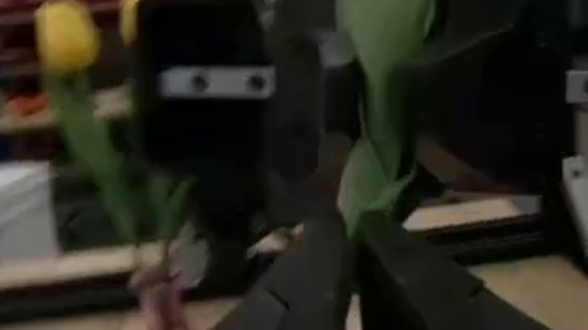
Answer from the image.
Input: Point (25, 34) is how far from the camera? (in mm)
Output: 3616 mm
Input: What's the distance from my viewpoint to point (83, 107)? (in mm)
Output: 397 mm
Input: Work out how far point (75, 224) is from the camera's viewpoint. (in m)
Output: 3.078 m
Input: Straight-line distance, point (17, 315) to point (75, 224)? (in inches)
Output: 99.8 in
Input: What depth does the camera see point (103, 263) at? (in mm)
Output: 774 mm
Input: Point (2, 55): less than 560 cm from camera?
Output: Yes
